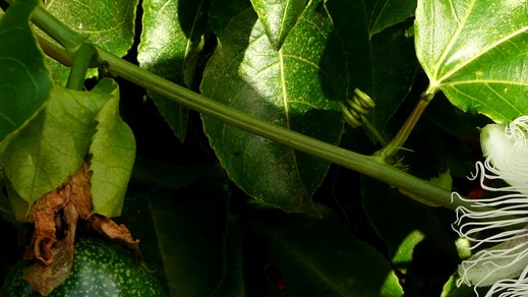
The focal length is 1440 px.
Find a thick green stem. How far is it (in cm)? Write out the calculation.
Position in the image: (279, 133)
Edges: (99, 57), (456, 203)
Apparent size = √((456 - 99)² + (203 - 57)²) = 386 px
Real size ≈ 7.9 cm
Depth = focal length · real size / apparent size = 1440 · 7.9 / 386 = 29.5 cm
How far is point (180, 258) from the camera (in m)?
0.357
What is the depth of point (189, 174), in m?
0.359
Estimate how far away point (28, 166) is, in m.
0.269
